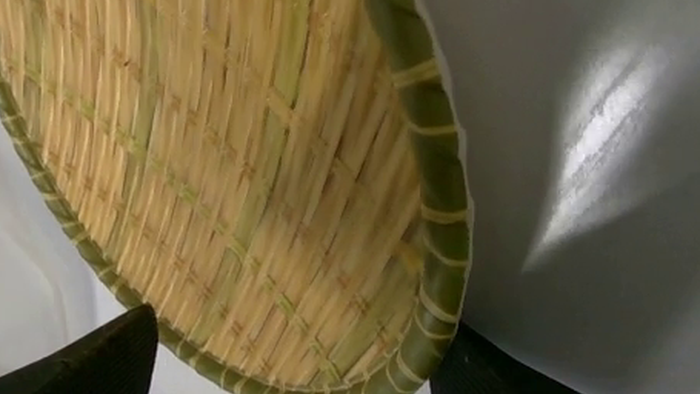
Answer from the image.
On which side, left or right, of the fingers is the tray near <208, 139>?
It's left for the tray near <208, 139>.
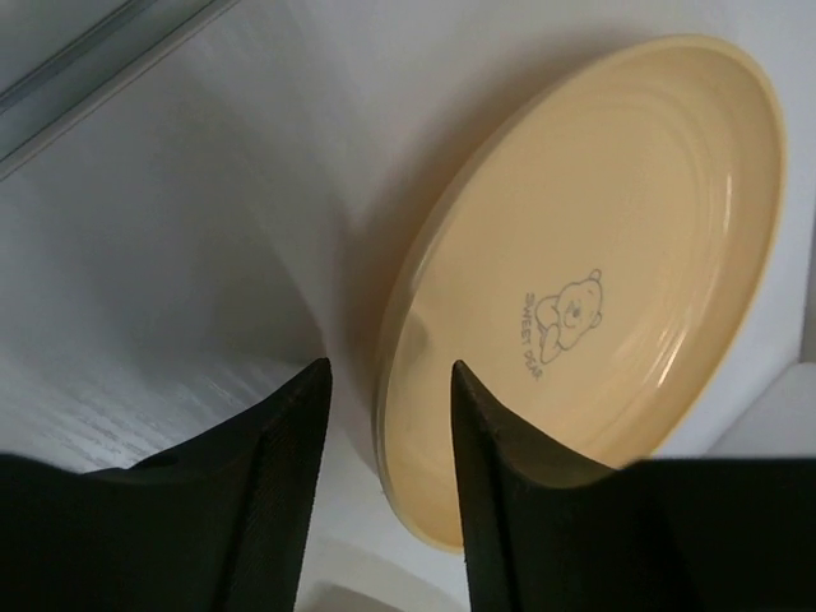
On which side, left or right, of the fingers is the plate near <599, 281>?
It's right for the plate near <599, 281>.
